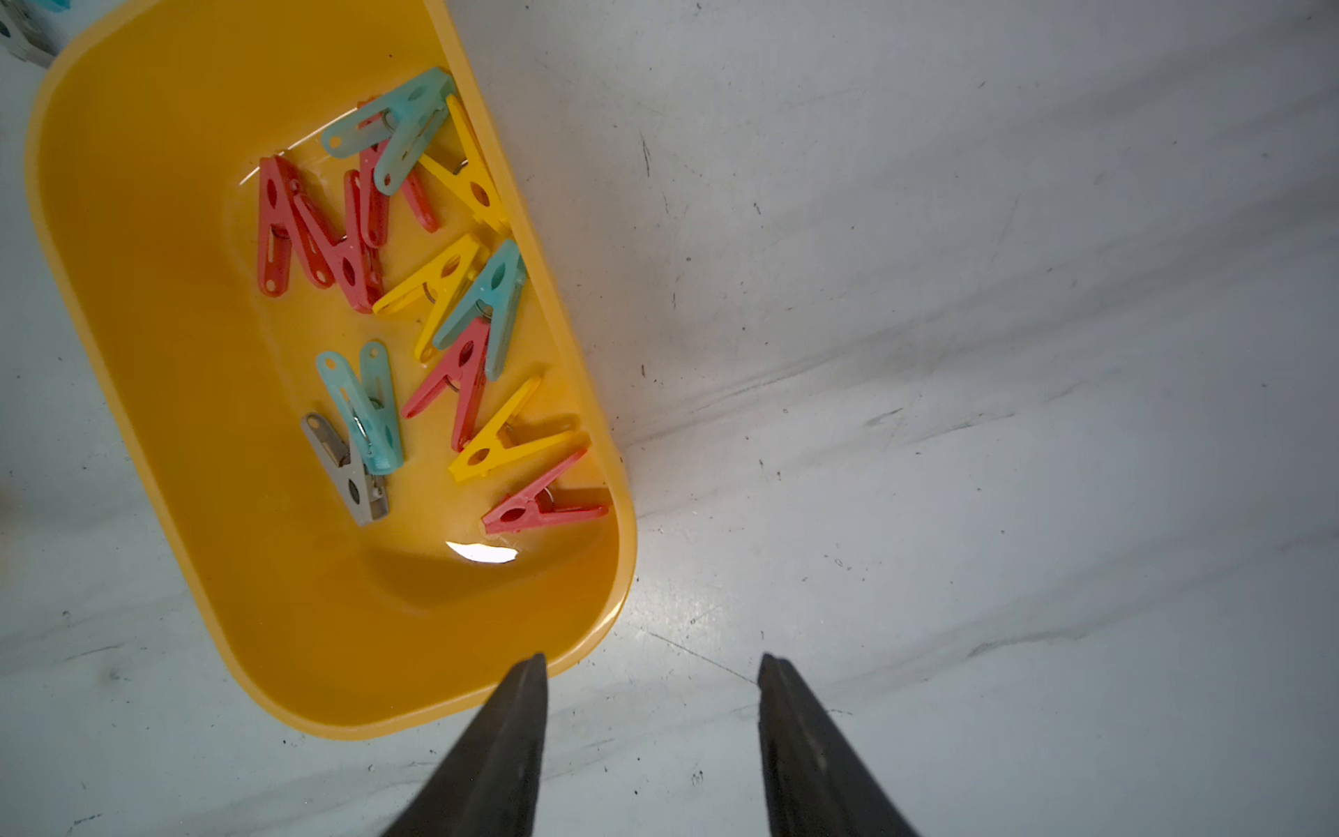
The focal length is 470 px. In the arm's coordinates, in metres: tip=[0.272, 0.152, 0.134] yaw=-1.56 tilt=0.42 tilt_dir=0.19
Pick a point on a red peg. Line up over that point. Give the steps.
Red peg: at (281, 184)
Going straight down, the gripper lands at: (680, 520)
Error right in the image ≈ -0.175 m
Error up in the image ≈ 0.140 m
Image right, in the arm's axes = (cos(yaw), sin(yaw)) = (cos(-1.56), sin(-1.56)) = (0.011, -1.000)
Image up, in the arm's axes = (-sin(yaw), cos(yaw)) = (1.000, 0.011)
Move = error right × image right + error up × image up = -0.175 × (0.011, -1.000) + 0.140 × (1.000, 0.011) = (0.138, 0.177) m
Target = tip + move = (0.272, 0.152) + (0.138, 0.177) = (0.410, 0.329) m
Length of the move = √(0.138² + 0.177²) = 0.224 m
Lined up already (within 0.02 m)? 0.224 ≥ 0.02, so no
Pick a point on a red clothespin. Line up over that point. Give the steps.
Red clothespin: at (527, 510)
Going straight down, the gripper lands at: (680, 520)
Error right in the image ≈ -0.068 m
Error up in the image ≈ 0.007 m
Image right, in the arm's axes = (cos(yaw), sin(yaw)) = (cos(-1.56), sin(-1.56)) = (0.011, -1.000)
Image up, in the arm's axes = (-sin(yaw), cos(yaw)) = (1.000, 0.011)
Move = error right × image right + error up × image up = -0.068 × (0.011, -1.000) + 0.007 × (1.000, 0.011) = (0.006, 0.068) m
Target = tip + move = (0.272, 0.152) + (0.006, 0.068) = (0.278, 0.220) m
Length of the move = √(0.006² + 0.068²) = 0.068 m
Lined up already (within 0.02 m)? 0.068 ≥ 0.02, so no
